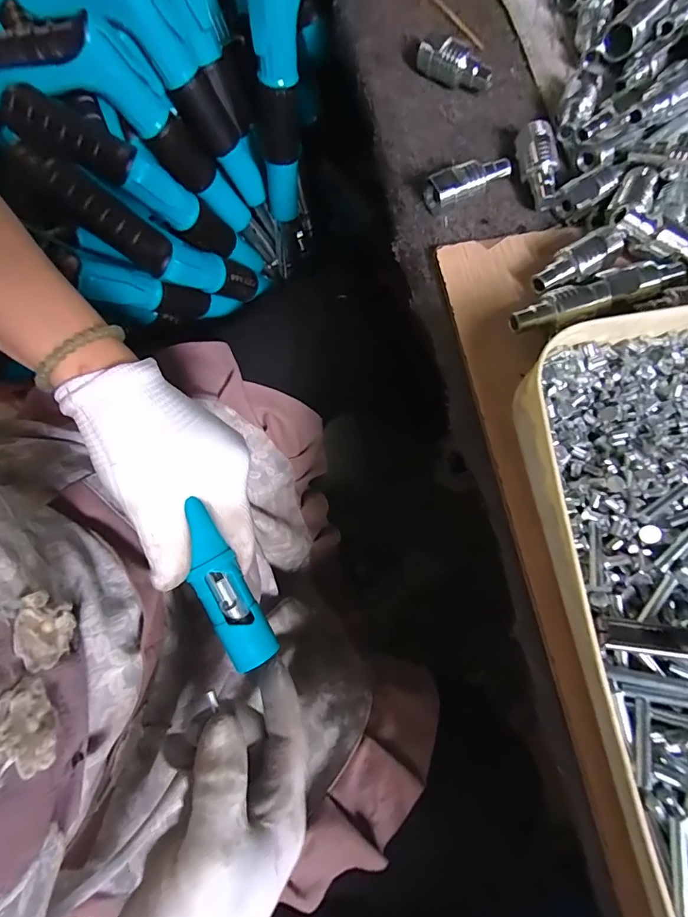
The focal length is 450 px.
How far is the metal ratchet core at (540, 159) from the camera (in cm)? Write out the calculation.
Edge pixels: (529, 121), (548, 210)
True size: about 5.6 cm
Size in the image = sqrt((548 - 529)^2 + (210 - 121)^2) = 91 px
Distance from the camera = focal length * true size / size in the image = 450 * 5.6 / 91 = 27.7 cm
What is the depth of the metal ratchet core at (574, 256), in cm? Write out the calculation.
Edge pixels: (533, 286), (625, 235)
True size: about 6.0 cm
Size in the image = sqrt((625 - 533)^2 + (286 - 235)^2) = 105 px
Distance from the camera = focal length * true size / size in the image = 450 * 6.0 / 105 = 25.7 cm
